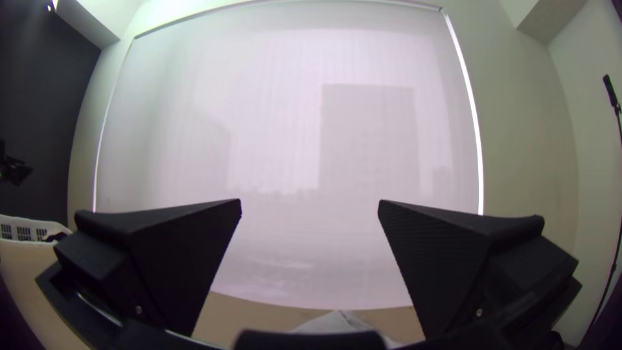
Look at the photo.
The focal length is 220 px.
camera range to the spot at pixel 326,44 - 32 inches.
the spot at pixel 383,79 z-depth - 30 inches.
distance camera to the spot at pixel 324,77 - 31 inches.
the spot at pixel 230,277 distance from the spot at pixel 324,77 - 32 inches.
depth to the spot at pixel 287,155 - 29 inches.
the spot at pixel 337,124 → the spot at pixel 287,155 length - 8 inches.
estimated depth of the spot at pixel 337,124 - 29 inches.
